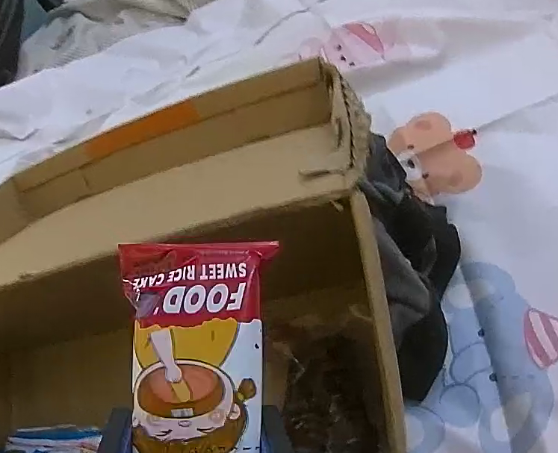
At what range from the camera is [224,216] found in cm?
17.8

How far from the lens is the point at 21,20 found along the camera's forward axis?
0.65 m

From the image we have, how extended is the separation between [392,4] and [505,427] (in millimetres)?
460

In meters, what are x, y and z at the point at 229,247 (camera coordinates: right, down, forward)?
(-0.013, 0.005, 0.117)

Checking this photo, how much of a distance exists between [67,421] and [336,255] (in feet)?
0.69

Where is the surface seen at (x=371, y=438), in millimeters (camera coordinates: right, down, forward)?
(43, 90, 183)

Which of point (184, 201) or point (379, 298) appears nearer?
point (379, 298)

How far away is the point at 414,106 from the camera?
387 millimetres

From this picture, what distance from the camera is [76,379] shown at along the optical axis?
0.909 feet

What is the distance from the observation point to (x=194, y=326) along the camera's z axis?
0.351 ft

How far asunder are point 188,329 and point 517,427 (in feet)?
0.65

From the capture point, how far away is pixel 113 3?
0.82 m

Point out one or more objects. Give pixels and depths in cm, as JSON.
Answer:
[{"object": "box", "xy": [76, 356], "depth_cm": 28.5}]

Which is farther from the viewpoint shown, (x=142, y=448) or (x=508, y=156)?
(x=508, y=156)

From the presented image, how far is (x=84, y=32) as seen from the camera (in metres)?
0.79

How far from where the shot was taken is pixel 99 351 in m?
0.28

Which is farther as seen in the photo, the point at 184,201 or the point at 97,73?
the point at 97,73

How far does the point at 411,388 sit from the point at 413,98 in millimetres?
262
